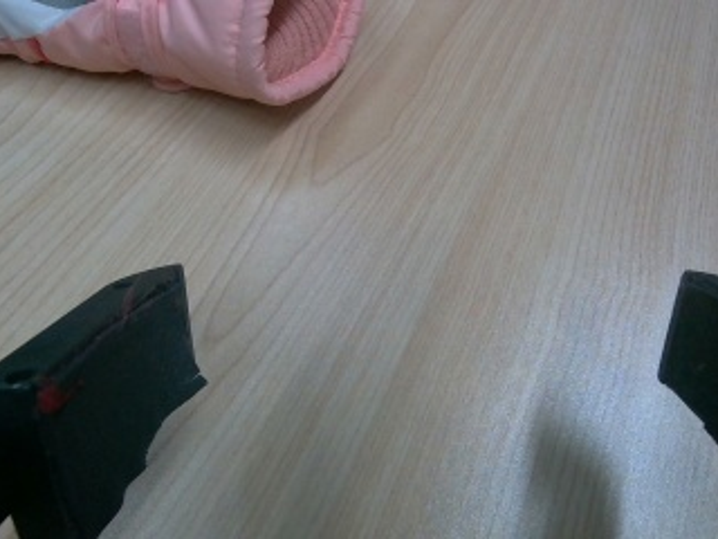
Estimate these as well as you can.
The camera sees pixel (382, 380) at a depth of 0.12 m.
In the comparison between pixel (698, 183) and pixel (12, 376), the closer to the camera is pixel (12, 376).
Pixel (474, 57) is at a depth of 0.19 m.
The camera is separated from pixel (317, 250) by 0.14 m.
